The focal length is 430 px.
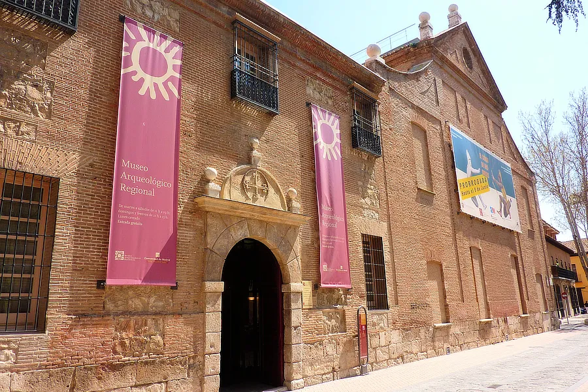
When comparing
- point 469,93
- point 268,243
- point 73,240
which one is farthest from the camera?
point 469,93

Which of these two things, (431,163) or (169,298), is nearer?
(169,298)

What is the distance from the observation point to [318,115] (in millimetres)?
10344

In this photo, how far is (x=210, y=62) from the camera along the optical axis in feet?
27.0

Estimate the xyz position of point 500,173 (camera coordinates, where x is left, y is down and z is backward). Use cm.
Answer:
(-921, -100, -1902)

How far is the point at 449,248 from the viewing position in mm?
13922

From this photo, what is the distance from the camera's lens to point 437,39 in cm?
1616

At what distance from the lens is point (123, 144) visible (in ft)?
21.4

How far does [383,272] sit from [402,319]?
1.36 metres

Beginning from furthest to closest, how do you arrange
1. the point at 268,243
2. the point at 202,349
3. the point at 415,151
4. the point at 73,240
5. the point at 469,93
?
the point at 469,93 → the point at 415,151 → the point at 268,243 → the point at 202,349 → the point at 73,240

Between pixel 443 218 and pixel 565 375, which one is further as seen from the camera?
pixel 443 218

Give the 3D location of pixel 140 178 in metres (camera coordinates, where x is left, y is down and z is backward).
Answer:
(2.38, -0.28, -6.60)

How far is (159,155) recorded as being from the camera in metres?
6.93

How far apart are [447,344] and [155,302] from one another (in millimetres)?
9663

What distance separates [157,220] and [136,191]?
55cm

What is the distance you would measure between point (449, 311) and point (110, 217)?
10616 millimetres

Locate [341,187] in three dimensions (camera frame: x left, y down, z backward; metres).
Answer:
(-1.15, -0.21, -10.33)

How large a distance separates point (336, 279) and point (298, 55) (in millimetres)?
5318

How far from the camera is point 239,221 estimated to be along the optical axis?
7.84m

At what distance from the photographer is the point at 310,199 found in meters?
9.59

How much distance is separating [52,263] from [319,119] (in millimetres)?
6673

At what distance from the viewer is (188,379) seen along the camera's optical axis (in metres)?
6.65

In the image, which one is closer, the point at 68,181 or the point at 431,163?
the point at 68,181
